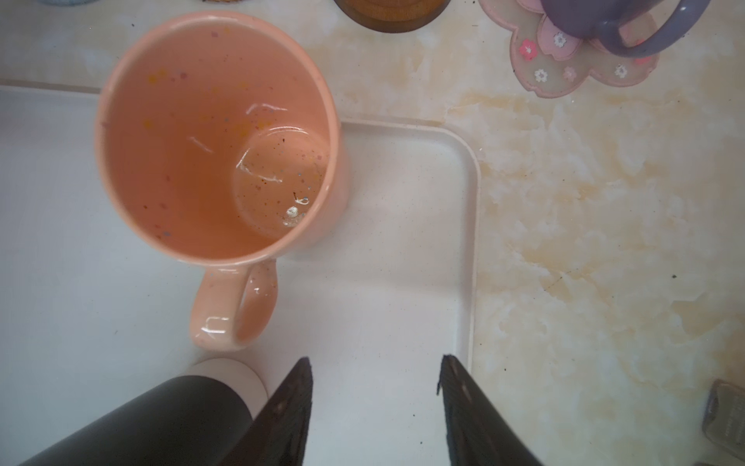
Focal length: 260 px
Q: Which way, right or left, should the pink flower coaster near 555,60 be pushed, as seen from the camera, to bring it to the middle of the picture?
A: Left.
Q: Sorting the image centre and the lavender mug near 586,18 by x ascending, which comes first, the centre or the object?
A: The centre.
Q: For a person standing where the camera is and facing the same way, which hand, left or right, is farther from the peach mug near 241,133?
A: Right.
